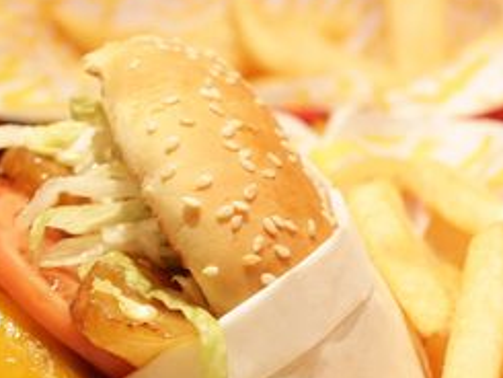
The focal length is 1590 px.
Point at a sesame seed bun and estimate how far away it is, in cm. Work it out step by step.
Position in the image: (210, 165)
Endpoints: (128, 40), (282, 272)
Apparent span = sqrt((282 - 128)**2 + (272 - 40)**2) = 278 px
Actual span ~ 6.2 cm
Distance = focal length * actual span / apparent span = 1590 * 6.2 / 278 = 35.5 cm
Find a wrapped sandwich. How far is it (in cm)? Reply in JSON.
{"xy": [144, 313], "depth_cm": 33.5}
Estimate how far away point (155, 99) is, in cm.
35.8
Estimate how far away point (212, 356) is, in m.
0.334
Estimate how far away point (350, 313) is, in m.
0.362
